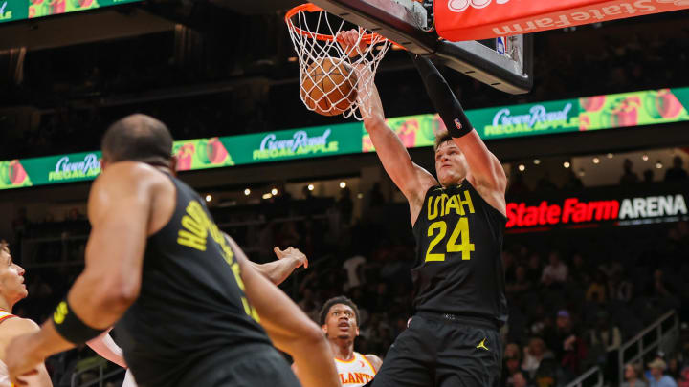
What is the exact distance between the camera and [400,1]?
516cm

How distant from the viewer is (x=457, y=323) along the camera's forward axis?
4598 millimetres

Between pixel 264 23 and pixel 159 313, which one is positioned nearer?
pixel 159 313

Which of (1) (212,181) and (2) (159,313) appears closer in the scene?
(2) (159,313)

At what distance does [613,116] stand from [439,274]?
1165 cm

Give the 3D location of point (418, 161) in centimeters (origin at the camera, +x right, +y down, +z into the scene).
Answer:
(164, -70, 2100)

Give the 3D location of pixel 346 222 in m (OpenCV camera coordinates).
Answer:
(0.05, 0.62, 20.39)

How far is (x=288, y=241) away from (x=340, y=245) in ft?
3.74

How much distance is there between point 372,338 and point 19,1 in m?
8.39

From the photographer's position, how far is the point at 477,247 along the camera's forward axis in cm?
473

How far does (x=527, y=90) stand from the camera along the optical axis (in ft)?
19.2

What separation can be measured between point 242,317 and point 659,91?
1395 centimetres

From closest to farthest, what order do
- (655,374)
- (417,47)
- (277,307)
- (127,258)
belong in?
(127,258)
(277,307)
(417,47)
(655,374)

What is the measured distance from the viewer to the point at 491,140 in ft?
54.6

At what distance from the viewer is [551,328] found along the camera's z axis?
1376 cm

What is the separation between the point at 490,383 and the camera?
4.58 meters

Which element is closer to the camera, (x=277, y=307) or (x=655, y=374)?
(x=277, y=307)

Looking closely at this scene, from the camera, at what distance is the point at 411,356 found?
4.60 metres

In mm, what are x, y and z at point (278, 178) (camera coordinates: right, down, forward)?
(-1595, -373, 23141)

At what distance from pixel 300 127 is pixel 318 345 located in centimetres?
1539

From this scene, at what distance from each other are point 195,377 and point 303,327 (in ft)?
1.42

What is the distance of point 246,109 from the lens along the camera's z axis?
21969 mm

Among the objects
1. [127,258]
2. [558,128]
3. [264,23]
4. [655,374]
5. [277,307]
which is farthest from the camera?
[264,23]
